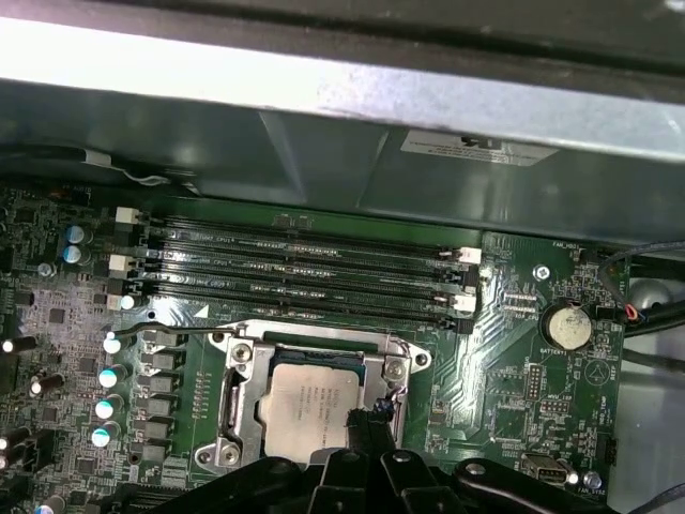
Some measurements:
teleop here, will the coin battery fit between the pads at 0.3 in open? -> Nope.
Give me the direct distance from the coin battery at (565, 326) to the cpu at (310, 412). No need to be exact. -> 5 in.
